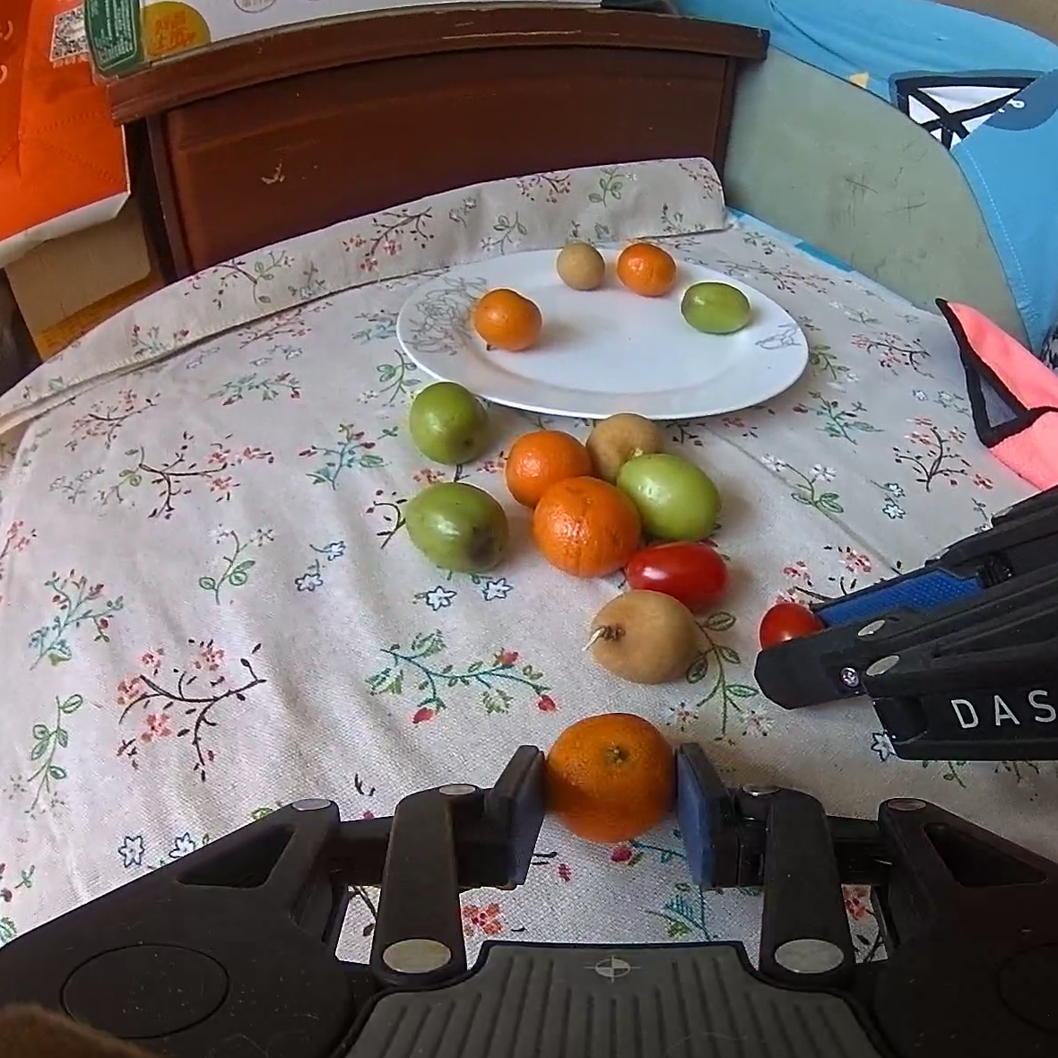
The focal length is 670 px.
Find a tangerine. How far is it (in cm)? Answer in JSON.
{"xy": [609, 766], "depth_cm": 13.8}
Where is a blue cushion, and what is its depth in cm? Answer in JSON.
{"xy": [972, 96], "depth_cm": 29.9}
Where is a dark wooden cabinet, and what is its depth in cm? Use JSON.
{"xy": [436, 133], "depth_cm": 35.3}
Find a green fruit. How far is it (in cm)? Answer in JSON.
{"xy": [715, 306], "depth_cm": 31.1}
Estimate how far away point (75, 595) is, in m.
0.193
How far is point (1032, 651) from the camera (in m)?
0.086
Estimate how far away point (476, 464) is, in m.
0.250
